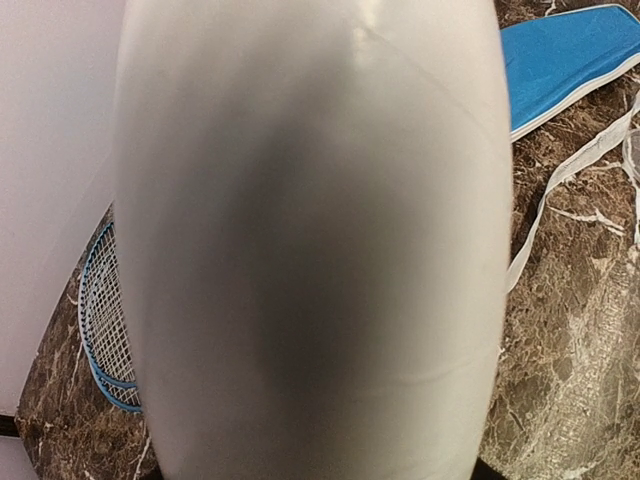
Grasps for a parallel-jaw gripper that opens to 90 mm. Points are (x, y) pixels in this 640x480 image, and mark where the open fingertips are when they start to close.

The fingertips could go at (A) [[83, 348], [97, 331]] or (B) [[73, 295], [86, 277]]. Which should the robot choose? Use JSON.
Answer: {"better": "A", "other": "misses"}

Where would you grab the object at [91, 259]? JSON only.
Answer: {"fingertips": [[76, 325], [100, 331]]}

